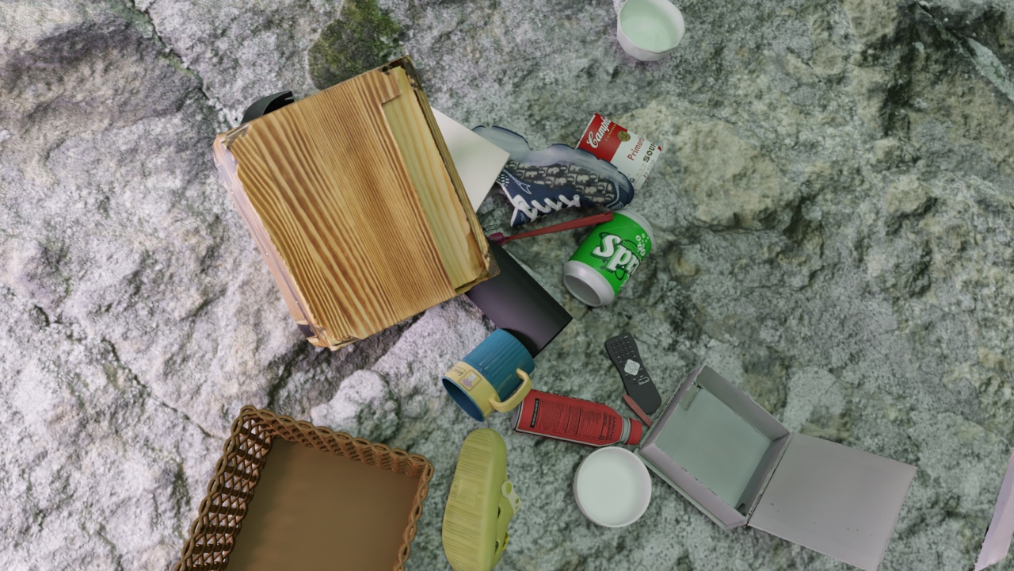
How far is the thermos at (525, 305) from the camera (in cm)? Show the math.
Edges: (489, 240), (570, 322)
True span across the line of sight ≈ 16.6 cm
Span in pixels = √((570 - 489)² + (322 - 240)²) = 115 px
Focal length ≈ 730 px
Depth = focal length × true span / span in pixels = 730 × 16.6 / 115 = 105.4 cm
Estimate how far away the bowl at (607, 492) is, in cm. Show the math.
Edges: (612, 446), (612, 527)
True span across the line of sight ≈ 11.1 cm
Span in pixels = 527 - 446 = 81 px
Depth = focal length × true span / span in pixels = 730 × 11.1 / 81 = 100.0 cm
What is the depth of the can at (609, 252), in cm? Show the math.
Edges: (641, 216), (576, 298)
True span across the line of sight ≈ 15.6 cm
Span in pixels = √((641 - 576)² + (298 - 216)²) = 105 px
Depth = focal length × true span / span in pixels = 730 × 15.6 / 105 = 108.5 cm
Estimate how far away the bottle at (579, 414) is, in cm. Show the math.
Edges: (518, 409), (642, 433)
True span across the line of sight ≈ 17.6 cm
Span in pixels = √((642 - 518)² + (433 - 409)²) = 126 px
Depth = focal length × true span / span in pixels = 730 × 17.6 / 126 = 102.0 cm
